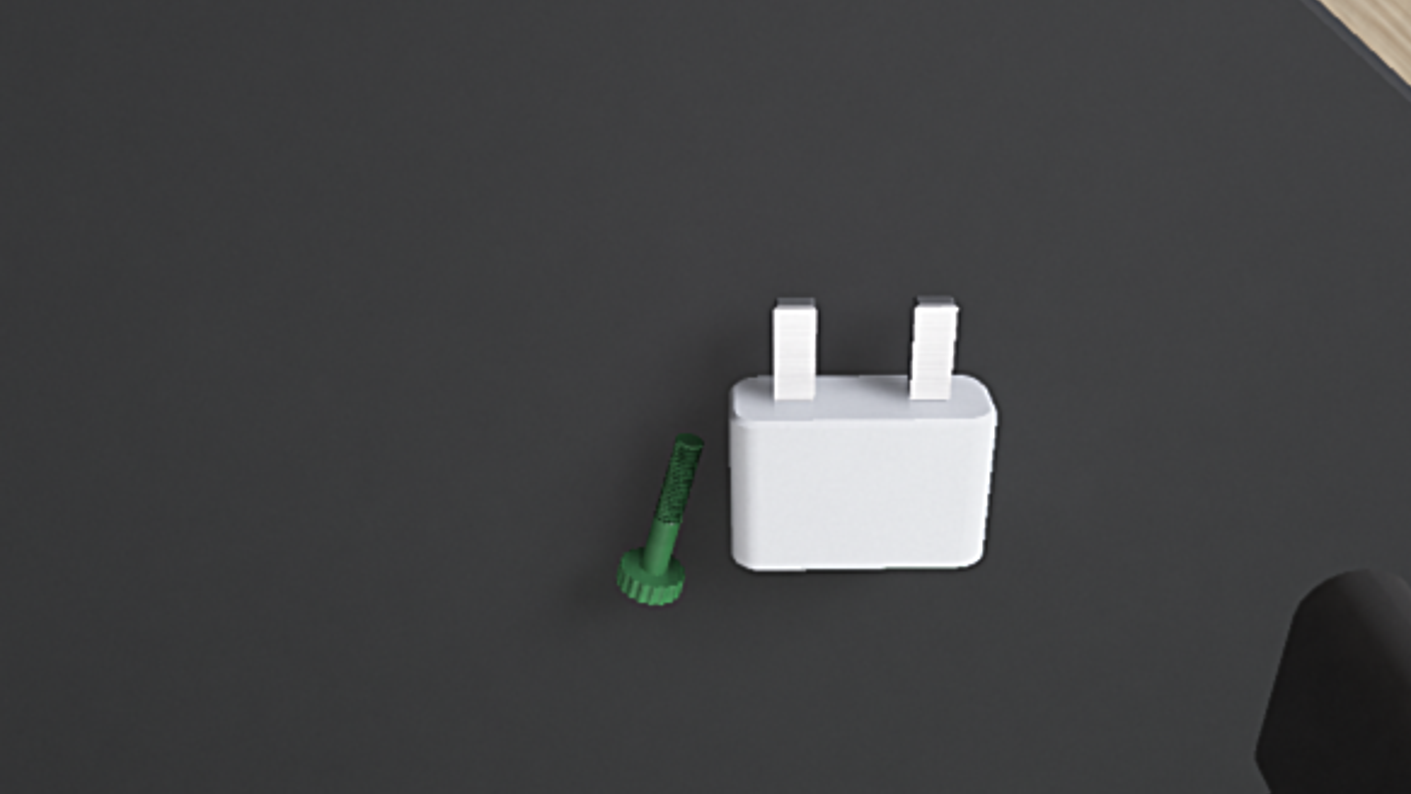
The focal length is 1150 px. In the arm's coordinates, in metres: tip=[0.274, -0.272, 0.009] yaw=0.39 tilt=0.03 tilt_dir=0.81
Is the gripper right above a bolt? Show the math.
Bolt: at (654, 560)
Going straight down, the gripper lands at: (672, 246)
Offset right in the picture ≈ -0.004 m
Offset up in the picture ≈ -0.055 m
Picture right, in the arm's axes = (cos(yaw), sin(yaw)) = (cos(0.39), sin(0.39)) = (0.925, 0.380)
Picture up, in the arm's axes = (-sin(yaw), cos(yaw)) = (-0.380, 0.925)
Move = offset right * picture right + offset up * picture up = -0.004 * (0.925, 0.380) + (-0.055) * (-0.380, 0.925) = (0.017, -0.052) m
Target = tip + move = (0.274, -0.272) + (0.017, -0.052) = (0.291, -0.324) m
Length of the move = sqrt(0.017^2 + (-0.052)^2) = 0.055 m
Lined up (within 0.02 m)? 0.055 >= 0.02, so no
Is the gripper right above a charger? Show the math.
Charger: at (860, 456)
Going straight down, the gripper lands at: (672, 246)
Offset right in the picture ≈ 0.030 m
Offset up in the picture ≈ -0.030 m
Picture right, in the arm's axes = (cos(yaw), sin(yaw)) = (cos(0.39), sin(0.39)) = (0.925, 0.380)
Picture up, in the arm's axes = (-sin(yaw), cos(yaw)) = (-0.380, 0.925)
Move = offset right * picture right + offset up * picture up = 0.030 * (0.925, 0.380) + (-0.030) * (-0.380, 0.925) = (0.039, -0.016) m
Target = tip + move = (0.274, -0.272) + (0.039, -0.016) = (0.313, -0.288) m
Length of the move = sqrt(0.039^2 + (-0.016)^2) = 0.042 m
Lined up (within 0.02 m)? 0.042 >= 0.02, so no
